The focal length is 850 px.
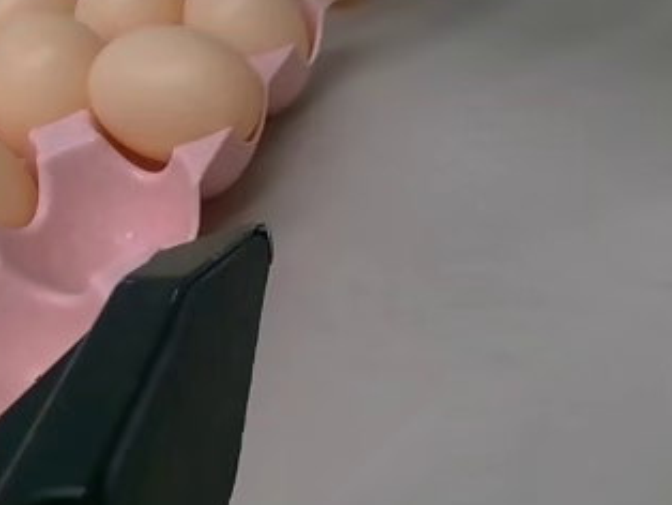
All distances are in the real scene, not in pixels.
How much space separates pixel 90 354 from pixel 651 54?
245 millimetres

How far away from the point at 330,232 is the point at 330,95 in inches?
2.69

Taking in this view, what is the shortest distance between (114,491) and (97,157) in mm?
188

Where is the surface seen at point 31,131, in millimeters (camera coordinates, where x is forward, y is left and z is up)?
(246, 84, 34)

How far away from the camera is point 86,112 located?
247 millimetres

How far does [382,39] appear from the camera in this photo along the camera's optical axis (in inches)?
12.26

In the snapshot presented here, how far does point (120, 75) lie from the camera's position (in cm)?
23.9

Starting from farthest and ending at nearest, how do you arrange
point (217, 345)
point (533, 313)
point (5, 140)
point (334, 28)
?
point (334, 28)
point (5, 140)
point (533, 313)
point (217, 345)

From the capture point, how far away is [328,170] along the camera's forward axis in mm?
267

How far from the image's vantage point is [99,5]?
0.926ft

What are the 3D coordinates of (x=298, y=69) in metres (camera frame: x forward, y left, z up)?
(0.274, 0.012, 0.059)

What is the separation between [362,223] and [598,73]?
9.6cm

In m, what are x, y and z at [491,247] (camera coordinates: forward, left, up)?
(0.227, -0.042, 0.002)

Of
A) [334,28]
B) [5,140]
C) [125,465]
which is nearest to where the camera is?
[125,465]

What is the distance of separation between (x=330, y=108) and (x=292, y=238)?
6.2 cm

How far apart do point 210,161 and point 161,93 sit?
24mm

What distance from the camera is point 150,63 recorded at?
0.238m

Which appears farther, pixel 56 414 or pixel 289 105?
pixel 289 105

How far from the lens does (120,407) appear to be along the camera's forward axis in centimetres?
6.7

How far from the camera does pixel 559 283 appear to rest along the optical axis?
213 mm

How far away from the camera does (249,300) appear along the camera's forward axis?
3.81 inches

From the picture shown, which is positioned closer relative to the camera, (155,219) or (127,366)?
(127,366)
